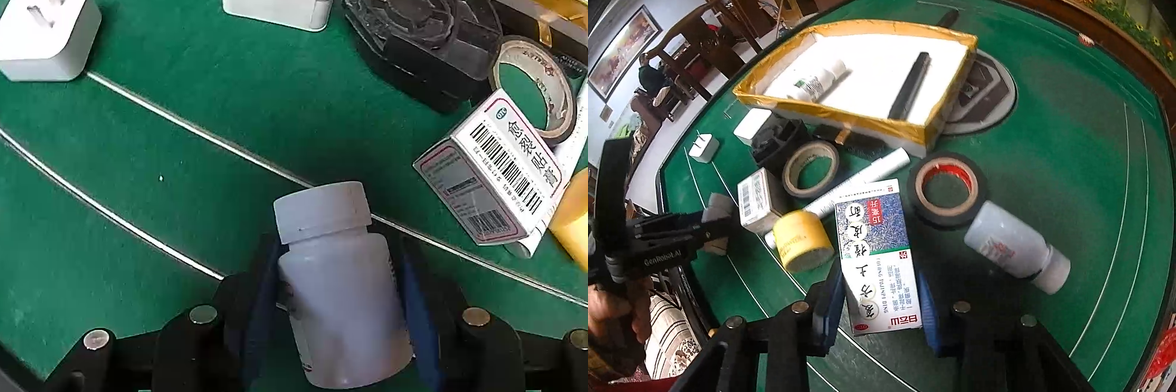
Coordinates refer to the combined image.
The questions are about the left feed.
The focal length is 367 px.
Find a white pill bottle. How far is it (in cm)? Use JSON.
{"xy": [343, 286], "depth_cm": 9.6}
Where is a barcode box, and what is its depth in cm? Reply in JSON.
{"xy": [491, 172], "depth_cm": 11.4}
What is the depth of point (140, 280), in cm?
11.4
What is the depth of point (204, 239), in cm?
12.4
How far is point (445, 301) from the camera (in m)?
0.08
